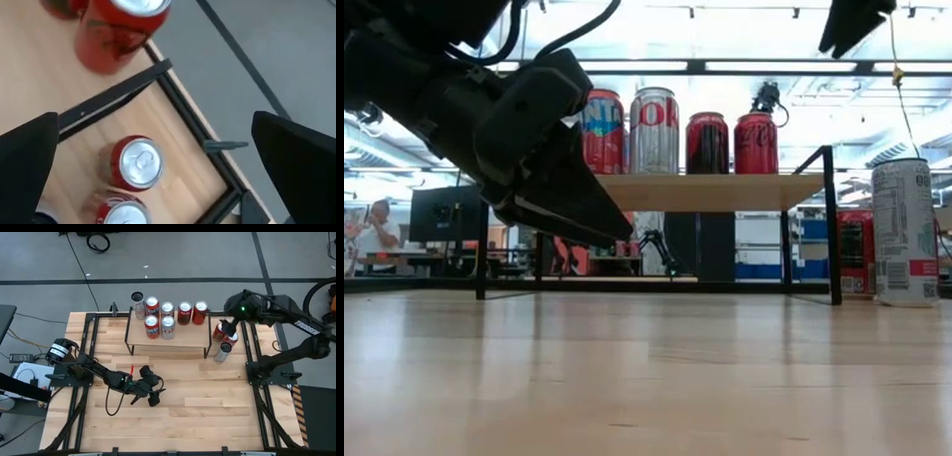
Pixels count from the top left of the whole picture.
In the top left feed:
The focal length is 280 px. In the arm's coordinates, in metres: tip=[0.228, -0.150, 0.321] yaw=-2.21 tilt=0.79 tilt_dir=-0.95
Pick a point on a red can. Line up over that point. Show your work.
Red can: pixel (122, 13)
Going straight down, the gripper lands at: (72, 169)
Offset right in the image ≈ 0.000 m
Offset up in the image ≈ 0.094 m
Image right, in the arm's axes = (cos(yaw), sin(yaw)) = (cos(-2.21), sin(-2.21)) = (-0.597, -0.803)
Image up, in the arm's axes = (-sin(yaw), cos(yaw)) = (0.803, -0.597)
Move = offset right * image right + offset up * image up = 0.000 * (-0.597, -0.803) + 0.094 * (0.803, -0.597) = (0.075, -0.056) m
Target = tip + move = (0.228, -0.150) + (0.075, -0.056) = (0.303, -0.206) m
Distance to move = sqrt(0.075^2 + (-0.056)^2) = 0.094 m
Lined up to begin with (within 0.02 m)? 0.094 >= 0.02, so no
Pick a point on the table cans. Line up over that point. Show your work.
Table cans: pixel (136, 162)
Going straight down, the gripper lands at: (72, 169)
Offset right in the image ≈ 0.059 m
Offset up in the image ≈ 0.003 m
Image right, in the arm's axes = (cos(yaw), sin(yaw)) = (cos(-2.21), sin(-2.21)) = (-0.597, -0.803)
Image up, in the arm's axes = (-sin(yaw), cos(yaw)) = (0.803, -0.597)
Move = offset right * image right + offset up * image up = 0.059 * (-0.597, -0.803) + 0.003 * (0.803, -0.597) = (-0.033, -0.049) m
Target = tip + move = (0.228, -0.150) + (-0.033, -0.049) = (0.195, -0.199) m
Distance to move = sqrt((-0.033)^2 + (-0.049)^2) = 0.059 m
Lined up to begin with (within 0.02 m)? 0.059 >= 0.02, so no
